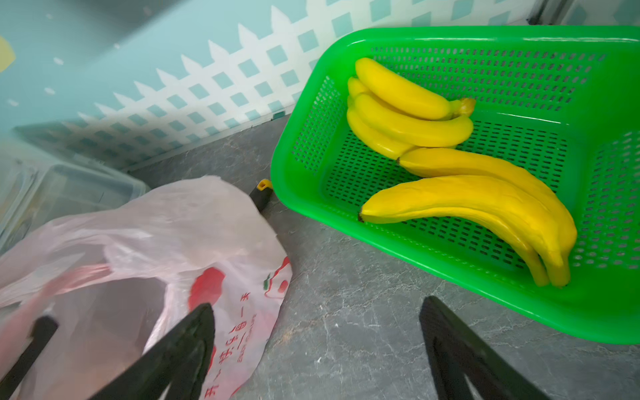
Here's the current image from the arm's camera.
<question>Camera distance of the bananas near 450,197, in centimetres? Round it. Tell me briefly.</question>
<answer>Looking through the camera, the bananas near 450,197 is about 23cm away.</answer>
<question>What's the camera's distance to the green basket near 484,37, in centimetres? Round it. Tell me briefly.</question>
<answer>From the viewpoint of this photo, the green basket near 484,37 is 26cm away.</answer>
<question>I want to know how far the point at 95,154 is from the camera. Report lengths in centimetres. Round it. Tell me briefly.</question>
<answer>In camera coordinates, the point at 95,154 has a depth of 61cm.</answer>
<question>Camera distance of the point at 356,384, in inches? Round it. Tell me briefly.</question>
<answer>Measured from the camera, the point at 356,384 is 11in away.</answer>
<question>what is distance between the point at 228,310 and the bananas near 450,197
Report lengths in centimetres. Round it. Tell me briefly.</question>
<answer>distance from the point at 228,310 to the bananas near 450,197 is roughly 26cm</answer>
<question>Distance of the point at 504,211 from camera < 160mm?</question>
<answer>no</answer>
